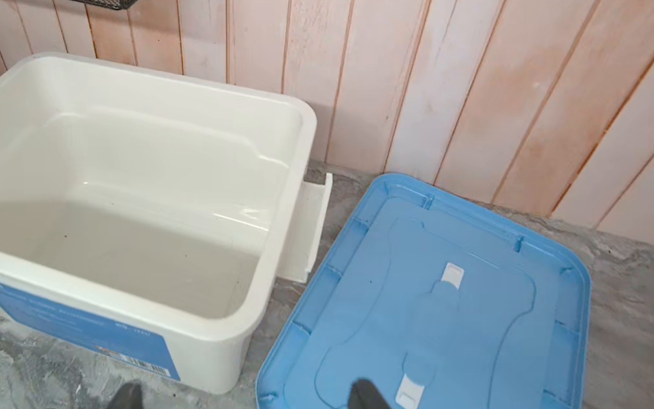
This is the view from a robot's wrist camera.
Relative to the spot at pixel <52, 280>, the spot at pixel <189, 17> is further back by 23.7 cm.
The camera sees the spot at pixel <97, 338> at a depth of 35.0 cm.
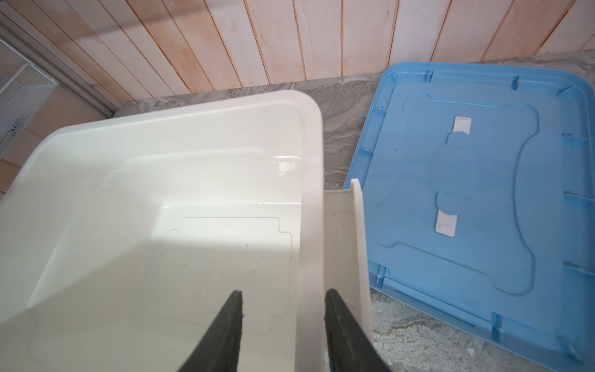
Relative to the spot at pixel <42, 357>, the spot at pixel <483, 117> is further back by 7.1 cm.
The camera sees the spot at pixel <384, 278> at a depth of 23.8 cm.
